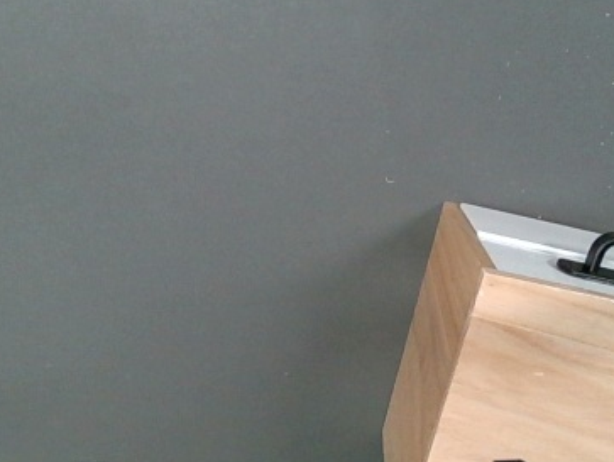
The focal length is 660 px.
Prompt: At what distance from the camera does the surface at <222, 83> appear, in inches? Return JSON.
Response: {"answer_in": 23.6}

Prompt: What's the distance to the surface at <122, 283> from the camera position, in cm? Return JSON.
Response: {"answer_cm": 65.7}

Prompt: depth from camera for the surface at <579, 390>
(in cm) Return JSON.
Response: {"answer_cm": 42.9}

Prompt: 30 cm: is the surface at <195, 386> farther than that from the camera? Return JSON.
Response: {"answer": true}

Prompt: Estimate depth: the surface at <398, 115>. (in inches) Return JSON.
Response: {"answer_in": 23.4}

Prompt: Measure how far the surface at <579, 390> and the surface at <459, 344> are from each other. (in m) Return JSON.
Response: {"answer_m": 0.088}

